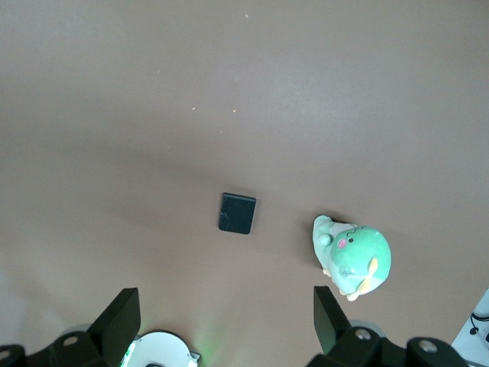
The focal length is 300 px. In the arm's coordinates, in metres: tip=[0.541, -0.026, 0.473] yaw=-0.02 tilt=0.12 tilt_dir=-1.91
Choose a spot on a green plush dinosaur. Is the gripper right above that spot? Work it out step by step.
Green plush dinosaur: pixel (351, 259)
Where the gripper would land: (247, 161)
Offset right in the picture ~ 0.177 m
Offset up in the picture ~ -0.142 m
Picture right, in the arm's axes = (cos(yaw), sin(yaw)) = (cos(-0.02), sin(-0.02)) = (1.000, -0.020)
Picture up, in the arm's axes = (-sin(yaw), cos(yaw)) = (0.020, 1.000)
Move = offset right * picture right + offset up * picture up = 0.177 * (1.000, -0.020) + (-0.142) * (0.020, 1.000) = (0.174, -0.146) m
Target = tip + move = (0.541, -0.026) + (0.174, -0.146) = (0.715, -0.172) m
Distance to move = sqrt(0.174**2 + (-0.146)**2) = 0.227 m
Lined up (within 0.02 m)? 0.227 >= 0.02, so no
